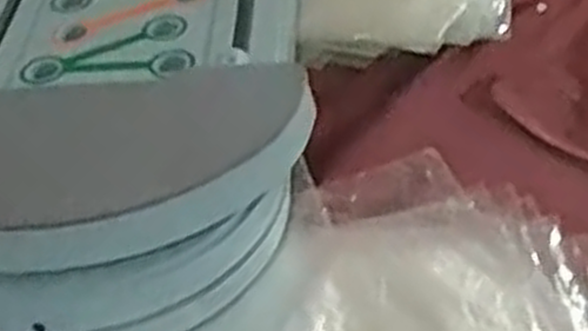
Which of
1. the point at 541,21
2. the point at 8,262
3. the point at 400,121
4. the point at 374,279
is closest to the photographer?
the point at 8,262

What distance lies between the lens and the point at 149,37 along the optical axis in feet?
2.568

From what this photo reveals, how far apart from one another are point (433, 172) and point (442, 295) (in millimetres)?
123

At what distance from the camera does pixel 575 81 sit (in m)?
0.813

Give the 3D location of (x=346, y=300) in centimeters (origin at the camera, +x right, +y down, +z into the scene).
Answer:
(3.5, 9.0, 62.7)

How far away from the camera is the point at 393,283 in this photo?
632 mm

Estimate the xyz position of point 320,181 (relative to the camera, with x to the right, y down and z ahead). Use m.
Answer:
(0.021, 0.013, 0.732)

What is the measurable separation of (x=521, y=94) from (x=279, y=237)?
27.1 cm

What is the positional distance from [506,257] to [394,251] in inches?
3.01

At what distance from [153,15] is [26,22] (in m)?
0.119

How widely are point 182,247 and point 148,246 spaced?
22 mm

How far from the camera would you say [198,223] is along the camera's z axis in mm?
594

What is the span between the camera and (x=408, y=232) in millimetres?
665

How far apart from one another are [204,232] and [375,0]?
0.330m

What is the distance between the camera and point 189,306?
1.996 feet

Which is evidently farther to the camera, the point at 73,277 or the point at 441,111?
the point at 441,111

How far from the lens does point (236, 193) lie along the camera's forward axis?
605 mm

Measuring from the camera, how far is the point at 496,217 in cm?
65.9

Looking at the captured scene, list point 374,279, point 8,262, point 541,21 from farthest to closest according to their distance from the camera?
point 541,21
point 374,279
point 8,262

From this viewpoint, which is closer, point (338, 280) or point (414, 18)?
point (338, 280)

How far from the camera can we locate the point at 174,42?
78.0 cm

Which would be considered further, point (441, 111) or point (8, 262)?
point (441, 111)

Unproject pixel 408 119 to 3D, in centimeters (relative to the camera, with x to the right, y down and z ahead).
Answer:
(9.6, -3.9, 77.8)
